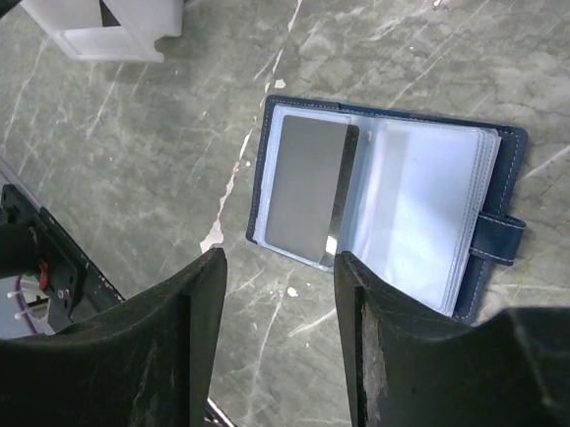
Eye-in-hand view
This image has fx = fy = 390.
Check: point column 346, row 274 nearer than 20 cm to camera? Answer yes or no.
yes
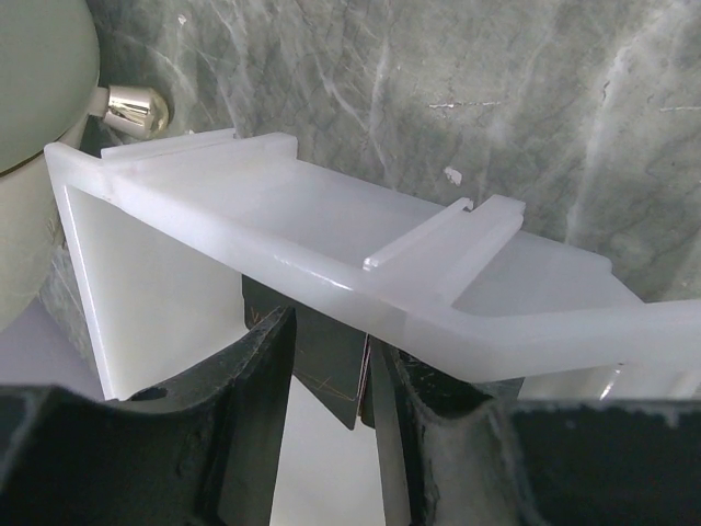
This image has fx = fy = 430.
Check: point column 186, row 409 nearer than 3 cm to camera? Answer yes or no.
no
